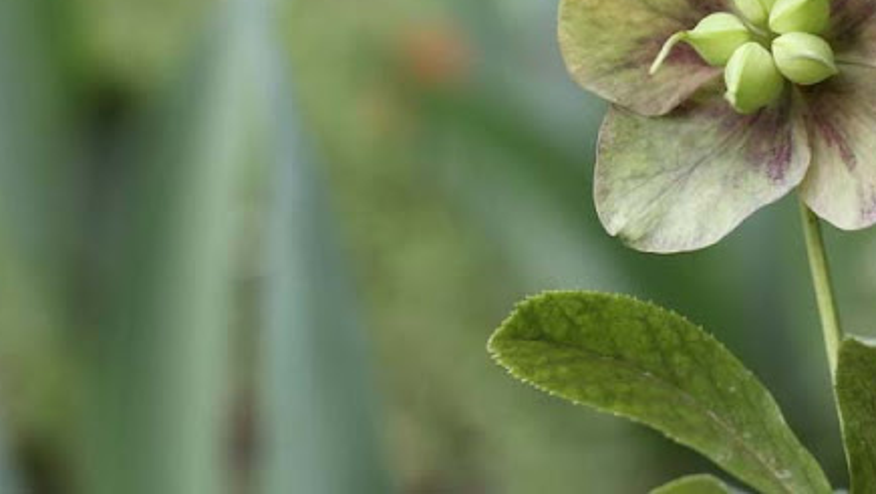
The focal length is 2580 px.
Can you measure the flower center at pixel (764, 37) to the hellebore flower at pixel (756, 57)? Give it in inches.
0.4 inches
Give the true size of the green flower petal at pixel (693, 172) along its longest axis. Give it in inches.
1.3 inches
